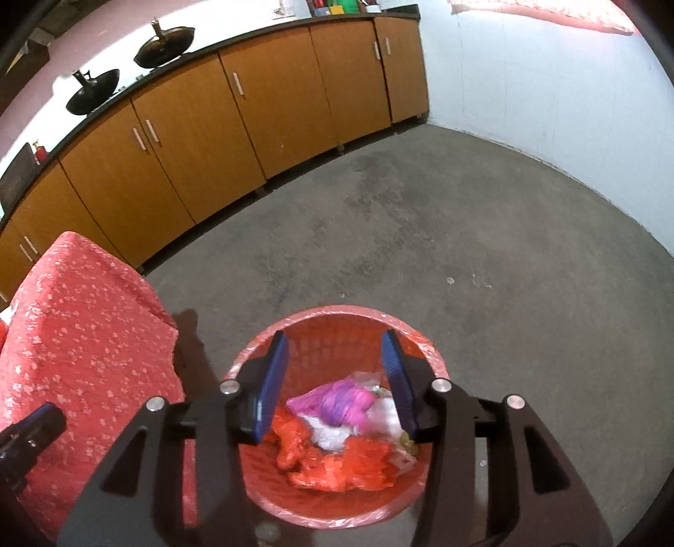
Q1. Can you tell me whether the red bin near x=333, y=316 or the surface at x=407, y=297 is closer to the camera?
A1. red bin near x=333, y=316

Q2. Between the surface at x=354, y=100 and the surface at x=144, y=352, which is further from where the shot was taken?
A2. surface at x=354, y=100

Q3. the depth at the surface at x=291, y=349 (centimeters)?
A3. 35.4

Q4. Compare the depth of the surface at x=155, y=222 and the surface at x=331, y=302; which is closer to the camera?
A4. surface at x=331, y=302

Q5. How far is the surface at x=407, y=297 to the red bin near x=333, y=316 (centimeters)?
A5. 35.4

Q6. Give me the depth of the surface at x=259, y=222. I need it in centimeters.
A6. 101.3

